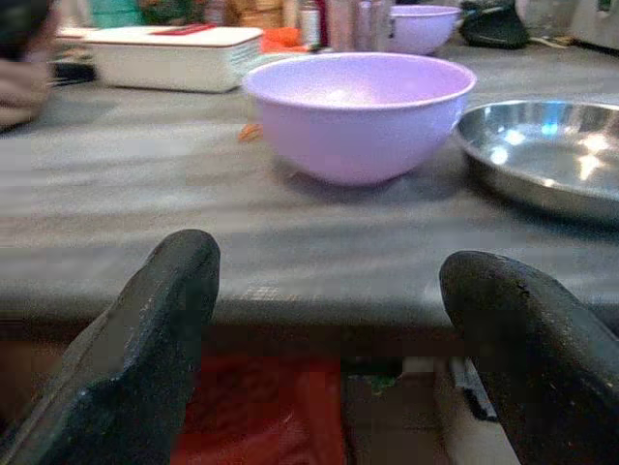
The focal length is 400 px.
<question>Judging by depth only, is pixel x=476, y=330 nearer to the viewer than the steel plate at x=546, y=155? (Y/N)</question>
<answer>Y</answer>
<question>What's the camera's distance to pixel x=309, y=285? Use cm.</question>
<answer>18.8 centimeters</answer>
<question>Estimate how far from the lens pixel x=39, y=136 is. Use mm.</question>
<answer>362 millimeters</answer>
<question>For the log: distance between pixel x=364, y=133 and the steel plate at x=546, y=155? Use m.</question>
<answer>0.152 meters</answer>
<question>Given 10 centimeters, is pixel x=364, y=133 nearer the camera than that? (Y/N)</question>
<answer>N</answer>
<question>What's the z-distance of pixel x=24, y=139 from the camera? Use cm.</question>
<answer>35.6 centimeters</answer>
